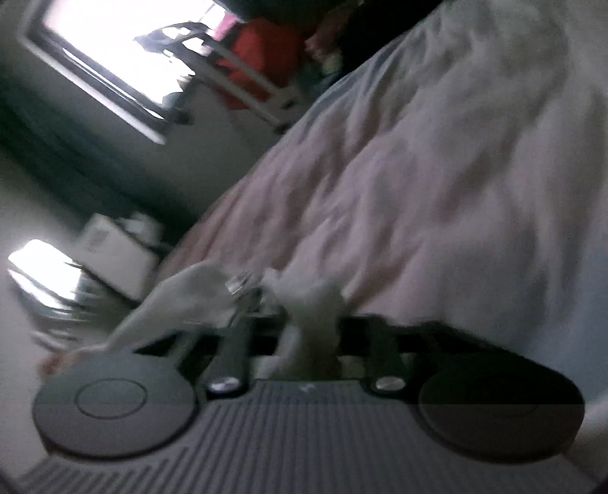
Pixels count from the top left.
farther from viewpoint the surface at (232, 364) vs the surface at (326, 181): the surface at (326, 181)
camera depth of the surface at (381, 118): 258 mm
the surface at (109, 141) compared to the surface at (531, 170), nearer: the surface at (531, 170)
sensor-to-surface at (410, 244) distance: 169 mm
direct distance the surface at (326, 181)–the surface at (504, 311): 207 mm
